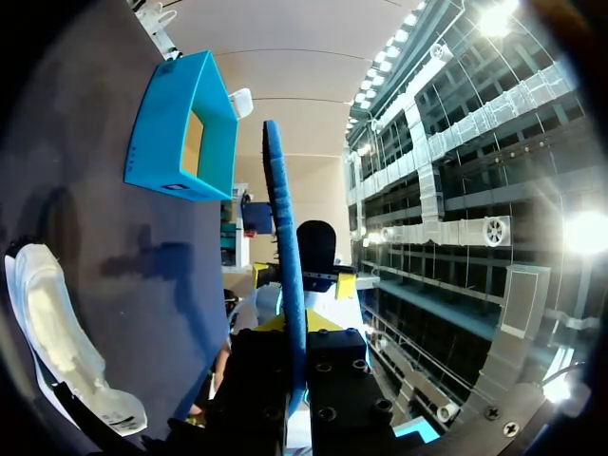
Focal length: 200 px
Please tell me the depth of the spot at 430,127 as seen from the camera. Around 3.8 m.
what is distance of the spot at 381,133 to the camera Around 5.6 m.
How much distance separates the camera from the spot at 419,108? Around 3.8 m.
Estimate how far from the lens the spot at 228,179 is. Around 0.6 m.
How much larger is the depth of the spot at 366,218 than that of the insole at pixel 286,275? Around 7.0 m.
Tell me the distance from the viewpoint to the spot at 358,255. Around 7.2 m.
